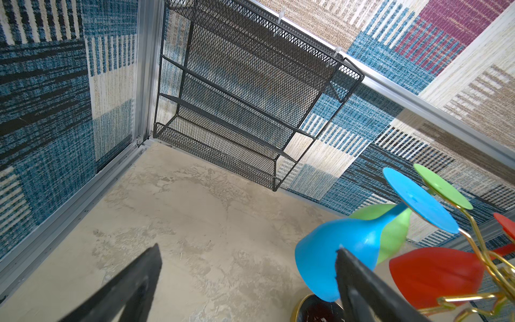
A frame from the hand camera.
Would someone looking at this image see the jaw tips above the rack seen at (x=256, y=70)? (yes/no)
no
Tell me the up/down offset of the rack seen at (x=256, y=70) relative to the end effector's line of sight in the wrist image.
up: 63 mm
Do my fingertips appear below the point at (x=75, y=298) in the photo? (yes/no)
no
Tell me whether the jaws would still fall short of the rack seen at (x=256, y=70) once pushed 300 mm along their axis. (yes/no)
yes
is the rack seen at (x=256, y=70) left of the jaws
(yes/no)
no
